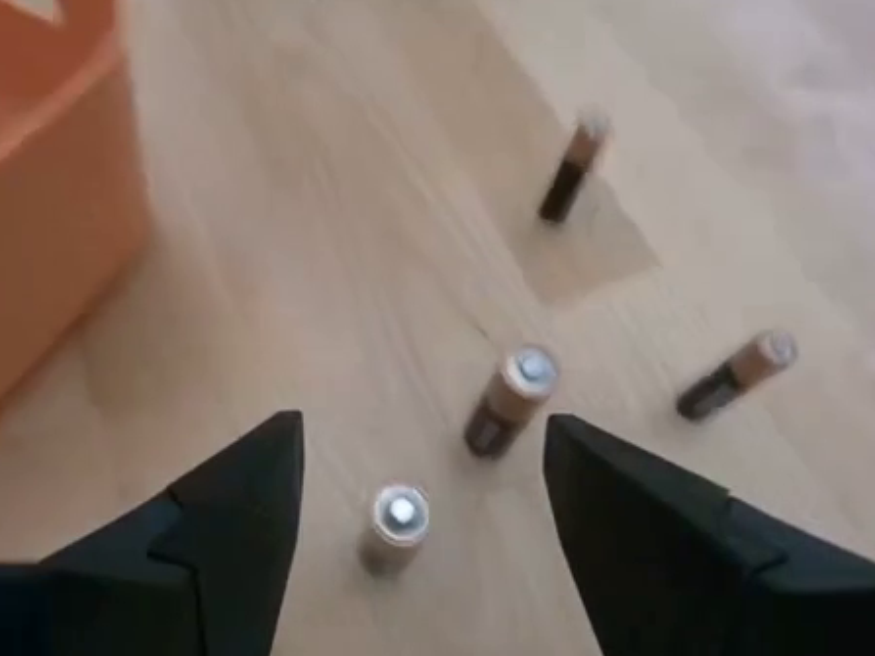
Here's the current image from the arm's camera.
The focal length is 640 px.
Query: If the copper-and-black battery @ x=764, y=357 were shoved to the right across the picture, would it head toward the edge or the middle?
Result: the edge
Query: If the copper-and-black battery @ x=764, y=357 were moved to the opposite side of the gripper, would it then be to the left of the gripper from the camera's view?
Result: yes
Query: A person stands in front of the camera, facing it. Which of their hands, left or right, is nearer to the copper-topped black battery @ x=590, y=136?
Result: left
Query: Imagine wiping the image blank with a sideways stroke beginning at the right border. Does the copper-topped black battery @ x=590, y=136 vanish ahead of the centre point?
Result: yes
